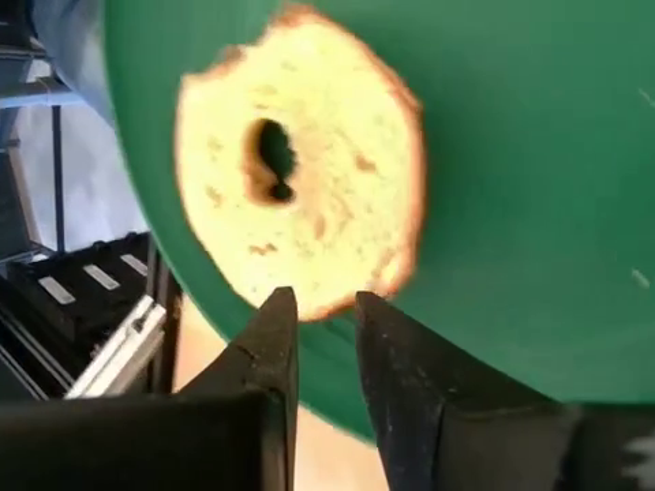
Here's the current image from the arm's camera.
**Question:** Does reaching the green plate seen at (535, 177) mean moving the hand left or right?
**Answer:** right

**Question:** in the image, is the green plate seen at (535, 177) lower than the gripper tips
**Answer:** no

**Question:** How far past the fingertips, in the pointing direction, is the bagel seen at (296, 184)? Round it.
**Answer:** 4 cm

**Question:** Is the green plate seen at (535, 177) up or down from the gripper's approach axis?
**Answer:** up

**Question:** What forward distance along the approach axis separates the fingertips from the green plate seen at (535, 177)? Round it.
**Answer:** 3 cm

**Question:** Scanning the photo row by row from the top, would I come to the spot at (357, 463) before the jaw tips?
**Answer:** no

